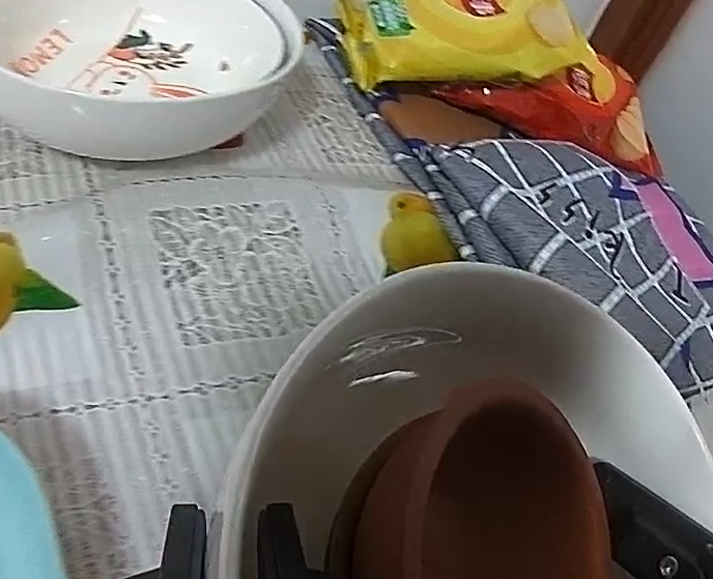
[INFO] the point at [463, 522] camera depth: 132 millimetres.
[INFO] the point at [513, 102] camera range: 469 millimetres.
[INFO] distance camera to the point at [20, 237]: 266 millimetres.
[INFO] sensor-to-point at [439, 184] distance: 379 millimetres.
[INFO] camera-to-point at [495, 154] distance: 387 millimetres.
[INFO] farther of the point at [108, 559] and the point at [533, 537]: The point at [108, 559].
[INFO] range the point at [463, 522] to the point at [513, 102]: 402 millimetres.
